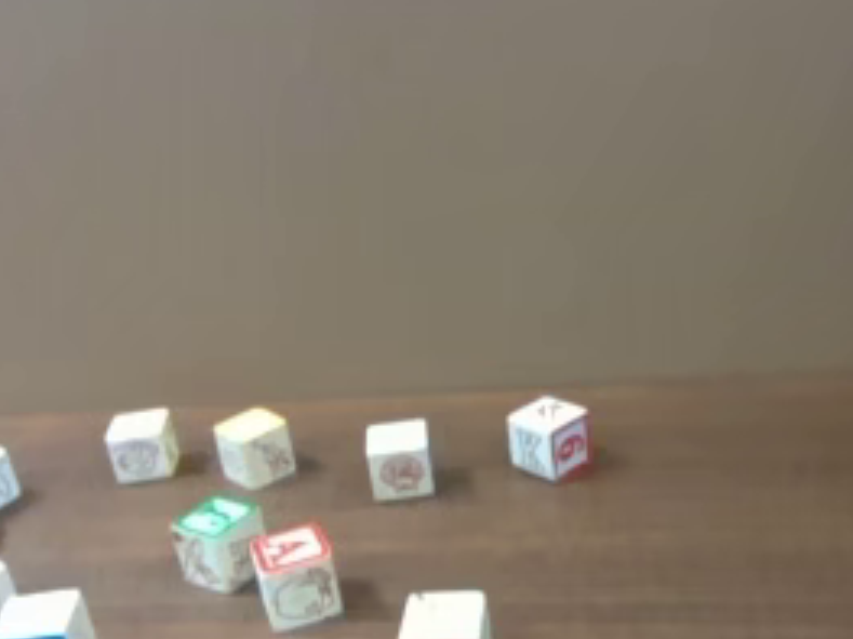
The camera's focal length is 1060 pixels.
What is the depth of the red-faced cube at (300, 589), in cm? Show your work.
Physical size ≈ 3.9 cm
Edges: (285, 533), (309, 624)
Size in pixels = √((309 − 285)² + (624 − 533)²) = 94 px
Depth = focal length × physical size ÷ size in pixels = 1060 × 3.9 ÷ 94 = 44.0 cm
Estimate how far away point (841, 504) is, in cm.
48.0
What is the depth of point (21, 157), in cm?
60.8
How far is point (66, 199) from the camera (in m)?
0.616
